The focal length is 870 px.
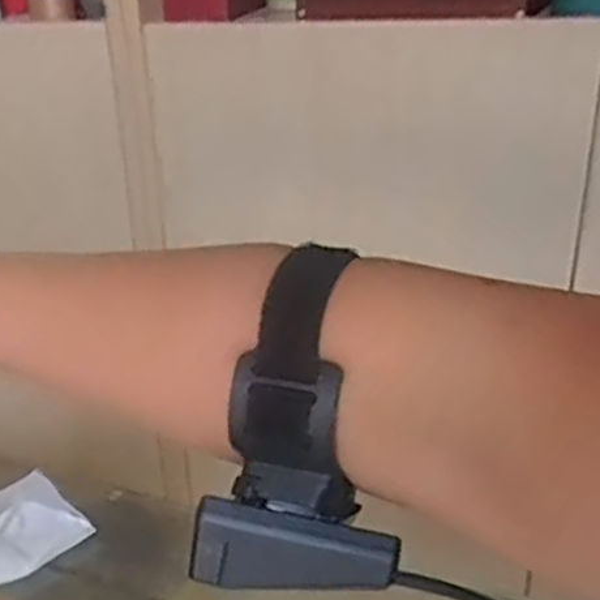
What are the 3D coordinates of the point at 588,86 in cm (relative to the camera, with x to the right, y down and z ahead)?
(22.7, -16.7, 74.9)

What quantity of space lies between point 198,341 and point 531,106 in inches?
22.07

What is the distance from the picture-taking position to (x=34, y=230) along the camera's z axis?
104.2 cm

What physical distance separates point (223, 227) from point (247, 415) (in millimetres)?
647

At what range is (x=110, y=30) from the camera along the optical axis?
85.1 cm

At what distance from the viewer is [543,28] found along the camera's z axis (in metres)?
0.734

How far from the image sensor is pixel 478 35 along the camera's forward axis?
76.0cm

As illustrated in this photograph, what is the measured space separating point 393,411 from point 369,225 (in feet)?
1.928

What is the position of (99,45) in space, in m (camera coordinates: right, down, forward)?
(-0.198, -0.247, 0.864)

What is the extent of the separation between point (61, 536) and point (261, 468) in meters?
0.177

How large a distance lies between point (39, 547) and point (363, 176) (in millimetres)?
502

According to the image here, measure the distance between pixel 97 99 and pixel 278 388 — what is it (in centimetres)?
69.2

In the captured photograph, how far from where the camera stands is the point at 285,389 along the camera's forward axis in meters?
0.277

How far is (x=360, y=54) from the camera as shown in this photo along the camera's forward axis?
2.548 feet

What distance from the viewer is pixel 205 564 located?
0.290 metres

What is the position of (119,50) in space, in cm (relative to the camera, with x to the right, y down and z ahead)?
(-17.7, -23.9, 85.5)

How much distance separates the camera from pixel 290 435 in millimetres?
279

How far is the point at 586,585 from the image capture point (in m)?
0.263
